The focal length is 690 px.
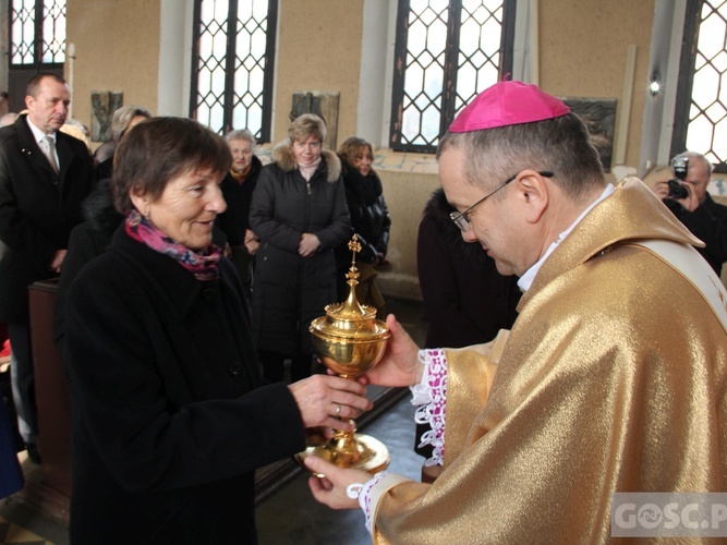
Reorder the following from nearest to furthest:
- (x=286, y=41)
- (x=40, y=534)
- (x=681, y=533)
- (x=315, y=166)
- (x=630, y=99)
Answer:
(x=681, y=533) < (x=40, y=534) < (x=315, y=166) < (x=630, y=99) < (x=286, y=41)

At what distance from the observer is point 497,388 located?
1292 millimetres

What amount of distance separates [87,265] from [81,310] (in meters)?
0.14

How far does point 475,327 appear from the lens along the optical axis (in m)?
3.35

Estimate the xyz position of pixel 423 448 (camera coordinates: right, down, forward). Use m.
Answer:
(0.32, 0.93, 3.64)

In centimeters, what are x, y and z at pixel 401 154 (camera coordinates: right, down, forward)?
(45, -139, 809)

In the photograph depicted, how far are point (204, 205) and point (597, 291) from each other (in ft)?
3.18

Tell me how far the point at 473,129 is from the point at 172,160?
2.35ft

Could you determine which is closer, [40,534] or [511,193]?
[511,193]

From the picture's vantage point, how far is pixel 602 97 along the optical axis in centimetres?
668

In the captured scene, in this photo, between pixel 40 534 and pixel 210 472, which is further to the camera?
pixel 40 534

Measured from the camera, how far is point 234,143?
16.1 feet

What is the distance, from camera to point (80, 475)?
64.5 inches

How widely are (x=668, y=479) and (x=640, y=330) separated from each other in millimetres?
248

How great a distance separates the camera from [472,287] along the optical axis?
3339 mm

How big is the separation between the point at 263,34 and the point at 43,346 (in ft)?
22.6

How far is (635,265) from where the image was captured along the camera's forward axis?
4.01 feet

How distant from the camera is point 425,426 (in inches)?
142

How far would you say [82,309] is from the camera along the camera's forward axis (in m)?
1.47

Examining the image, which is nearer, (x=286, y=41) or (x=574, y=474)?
(x=574, y=474)

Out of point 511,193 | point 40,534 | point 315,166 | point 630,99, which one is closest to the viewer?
point 511,193

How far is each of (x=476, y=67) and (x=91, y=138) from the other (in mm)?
6040

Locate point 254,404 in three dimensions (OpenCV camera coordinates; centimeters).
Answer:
(-25, 30, 155)
